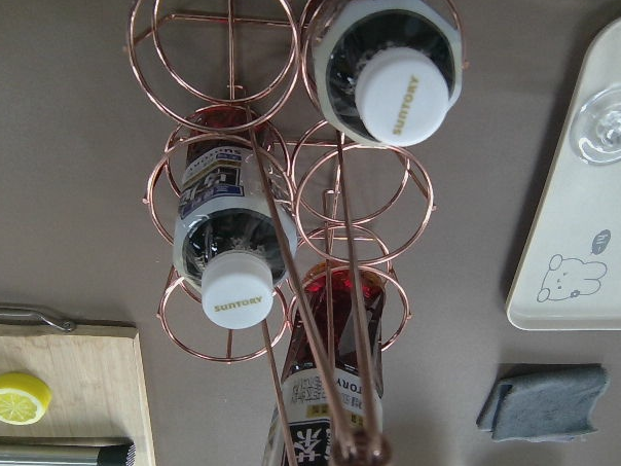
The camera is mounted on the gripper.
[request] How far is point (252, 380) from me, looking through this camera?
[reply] Somewhere near 0.541 meters.
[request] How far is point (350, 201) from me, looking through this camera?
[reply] Somewhere near 0.420 meters.
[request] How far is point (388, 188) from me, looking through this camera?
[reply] Somewhere near 0.420 meters.
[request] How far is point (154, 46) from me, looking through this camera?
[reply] Somewhere near 0.350 meters.
